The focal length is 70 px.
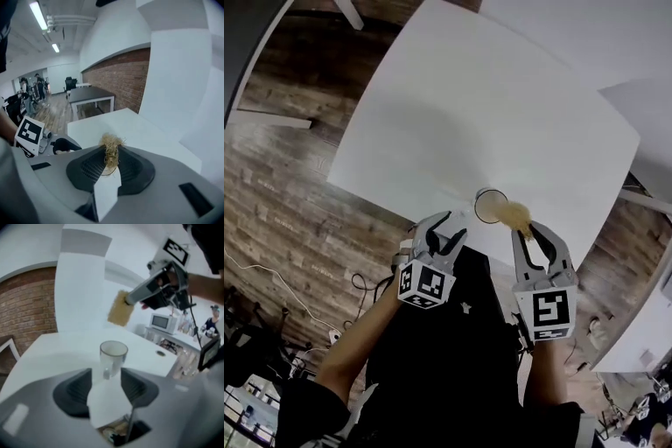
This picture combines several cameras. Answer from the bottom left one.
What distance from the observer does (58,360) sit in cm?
20.3

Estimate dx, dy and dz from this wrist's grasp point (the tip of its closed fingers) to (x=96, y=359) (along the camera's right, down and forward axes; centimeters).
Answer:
(-5.7, 4.2, 13.8)

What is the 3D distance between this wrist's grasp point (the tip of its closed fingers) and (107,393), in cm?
10.0

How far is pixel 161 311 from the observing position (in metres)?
1.469

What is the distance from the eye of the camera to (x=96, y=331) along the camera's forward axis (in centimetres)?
53.8

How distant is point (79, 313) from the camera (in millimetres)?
490

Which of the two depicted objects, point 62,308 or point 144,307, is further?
point 62,308

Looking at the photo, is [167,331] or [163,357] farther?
[167,331]

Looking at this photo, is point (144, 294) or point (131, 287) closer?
point (144, 294)

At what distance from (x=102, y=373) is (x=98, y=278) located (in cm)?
67.6

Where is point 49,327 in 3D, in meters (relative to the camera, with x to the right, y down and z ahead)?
(-0.664, -0.093, 0.530)

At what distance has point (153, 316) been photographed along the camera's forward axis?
0.959 metres

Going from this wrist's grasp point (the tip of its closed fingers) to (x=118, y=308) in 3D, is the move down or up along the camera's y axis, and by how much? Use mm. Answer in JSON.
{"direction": "up", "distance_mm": 110}

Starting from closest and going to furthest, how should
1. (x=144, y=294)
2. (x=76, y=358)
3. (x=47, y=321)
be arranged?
(x=144, y=294), (x=76, y=358), (x=47, y=321)

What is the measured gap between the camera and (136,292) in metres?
0.107

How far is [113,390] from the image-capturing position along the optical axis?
150mm

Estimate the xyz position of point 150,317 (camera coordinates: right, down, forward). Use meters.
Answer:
(0.812, -0.390, 1.279)

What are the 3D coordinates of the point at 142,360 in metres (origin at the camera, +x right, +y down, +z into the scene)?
(0.136, 0.105, 0.268)

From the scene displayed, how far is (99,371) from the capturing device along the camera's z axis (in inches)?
7.87

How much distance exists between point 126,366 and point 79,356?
196 mm

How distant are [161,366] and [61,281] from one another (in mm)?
804

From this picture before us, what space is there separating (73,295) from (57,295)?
0.124 meters

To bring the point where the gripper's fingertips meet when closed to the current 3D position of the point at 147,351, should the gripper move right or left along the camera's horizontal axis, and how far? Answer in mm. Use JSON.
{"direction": "right", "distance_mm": 195}

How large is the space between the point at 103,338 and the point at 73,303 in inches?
14.52

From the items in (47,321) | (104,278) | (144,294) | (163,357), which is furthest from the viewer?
(104,278)

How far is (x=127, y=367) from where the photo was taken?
228mm

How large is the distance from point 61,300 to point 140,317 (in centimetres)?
116.6
